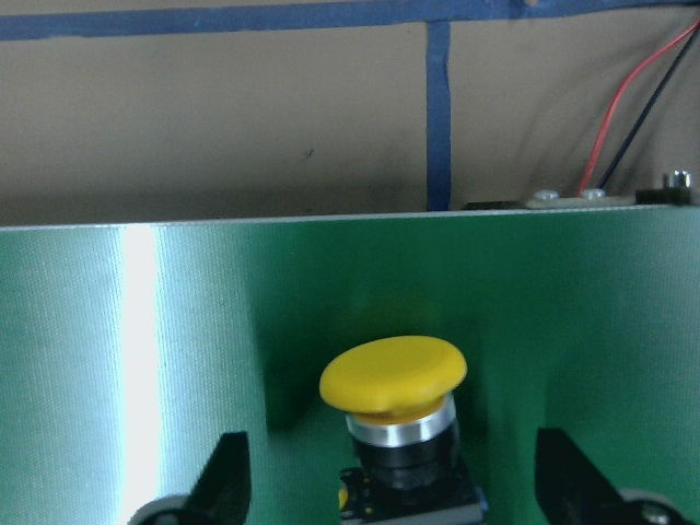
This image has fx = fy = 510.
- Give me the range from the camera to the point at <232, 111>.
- 21.7cm
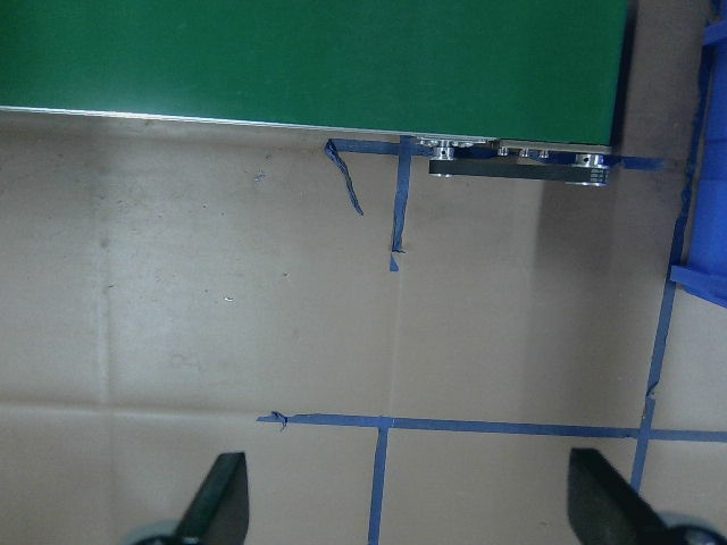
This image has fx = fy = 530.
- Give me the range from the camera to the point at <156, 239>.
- 44.1cm
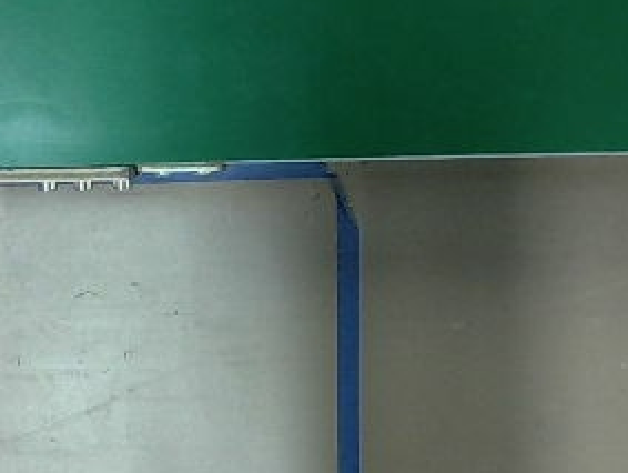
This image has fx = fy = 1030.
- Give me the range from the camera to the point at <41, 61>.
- 37.5cm
